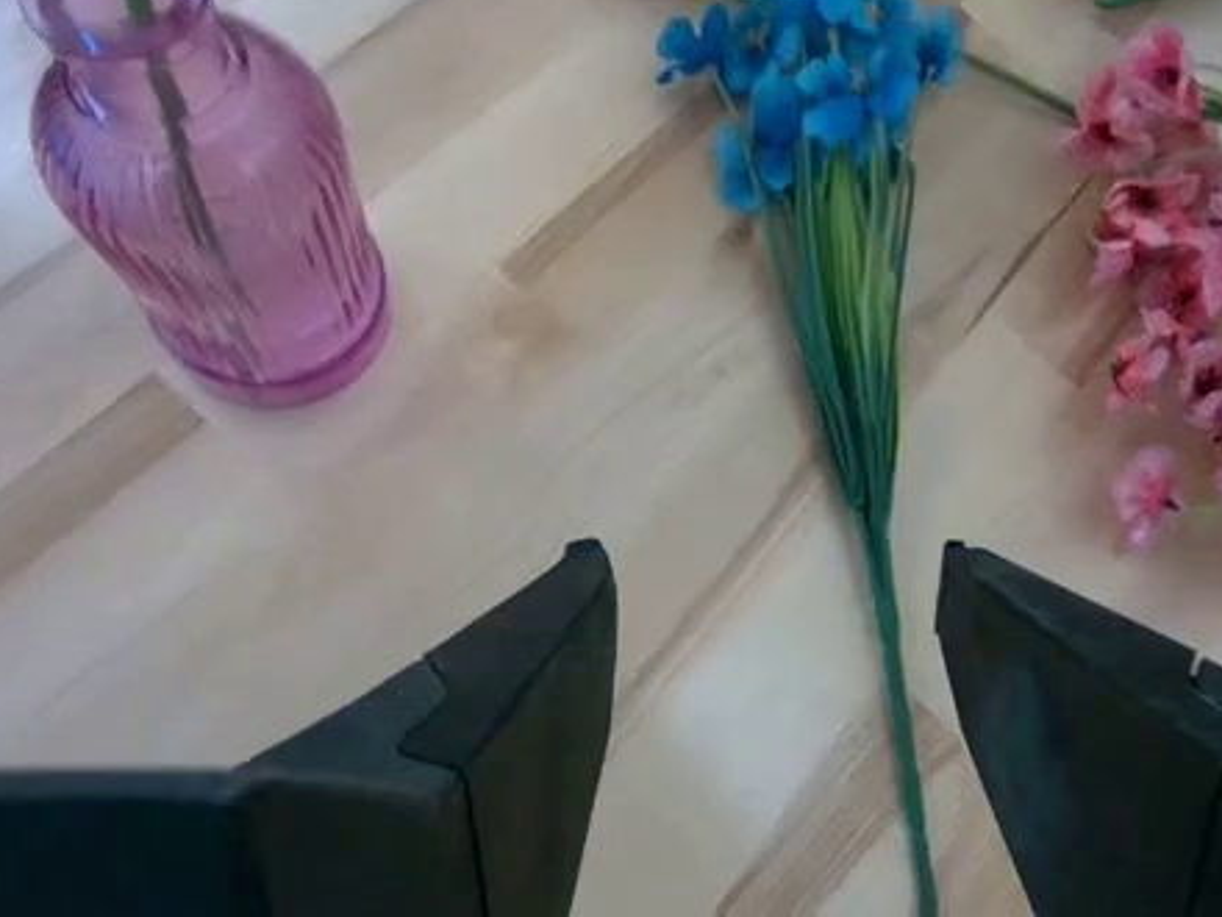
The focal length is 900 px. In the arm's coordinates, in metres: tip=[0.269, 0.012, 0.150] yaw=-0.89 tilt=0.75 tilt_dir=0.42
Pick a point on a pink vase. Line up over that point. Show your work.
Pink vase: pixel (209, 195)
Spot straight below the gripper: (610, 692)
Error right in the image ~ -0.098 m
Error up in the image ~ 0.089 m
Image right, in the arm's axes = (cos(yaw), sin(yaw)) = (cos(-0.89), sin(-0.89)) = (0.629, -0.777)
Image up, in the arm's axes = (-sin(yaw), cos(yaw)) = (0.777, 0.629)
Move = error right * image right + error up * image up = -0.098 * (0.629, -0.777) + 0.089 * (0.777, 0.629) = (0.008, 0.132) m
Goal = tip + move = (0.269, 0.012) + (0.008, 0.132) = (0.277, 0.144) m
Distance to move = sqrt(0.008**2 + 0.132**2) = 0.132 m
Lined up before the move (within 0.02 m)? 0.132 >= 0.02, so no
